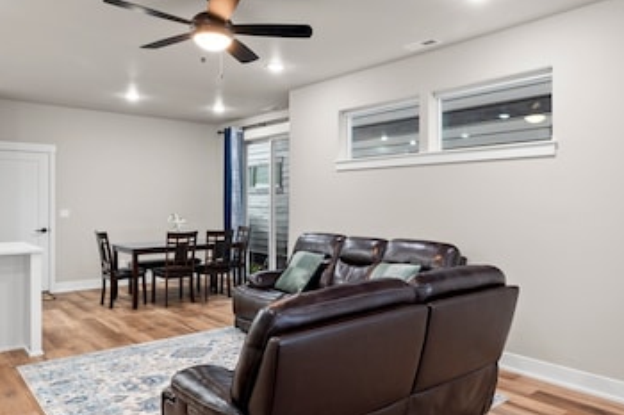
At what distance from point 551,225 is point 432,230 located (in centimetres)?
120

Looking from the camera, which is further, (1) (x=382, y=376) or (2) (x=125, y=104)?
(2) (x=125, y=104)

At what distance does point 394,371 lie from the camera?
2.18 metres

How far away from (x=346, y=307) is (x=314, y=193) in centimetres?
414

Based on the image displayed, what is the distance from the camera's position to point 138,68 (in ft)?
18.5

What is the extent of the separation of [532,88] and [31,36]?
4.38 metres

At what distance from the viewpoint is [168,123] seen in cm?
895

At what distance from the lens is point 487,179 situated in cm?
413

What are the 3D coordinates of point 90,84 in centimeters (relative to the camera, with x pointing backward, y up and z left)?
(-649, 152, 270)

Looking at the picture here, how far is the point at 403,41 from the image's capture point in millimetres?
4458

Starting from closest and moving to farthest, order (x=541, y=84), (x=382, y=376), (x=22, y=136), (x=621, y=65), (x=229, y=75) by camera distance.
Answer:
(x=382, y=376), (x=621, y=65), (x=541, y=84), (x=229, y=75), (x=22, y=136)

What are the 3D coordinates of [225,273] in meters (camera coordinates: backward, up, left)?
(-7.37, -0.96, 1.20)

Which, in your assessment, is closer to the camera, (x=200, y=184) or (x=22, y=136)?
(x=22, y=136)

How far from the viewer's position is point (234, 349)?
4.63 metres

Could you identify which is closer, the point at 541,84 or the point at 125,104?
the point at 541,84

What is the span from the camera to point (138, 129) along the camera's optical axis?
28.3 ft

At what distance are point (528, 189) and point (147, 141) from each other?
6.71 metres

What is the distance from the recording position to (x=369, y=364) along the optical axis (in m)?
2.04

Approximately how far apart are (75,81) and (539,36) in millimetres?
5267

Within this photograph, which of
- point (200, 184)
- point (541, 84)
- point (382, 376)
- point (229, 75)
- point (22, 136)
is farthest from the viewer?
point (200, 184)

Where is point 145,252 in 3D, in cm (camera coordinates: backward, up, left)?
(-653, -56, 205)

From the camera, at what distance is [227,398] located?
196cm

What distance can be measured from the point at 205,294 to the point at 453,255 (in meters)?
4.18
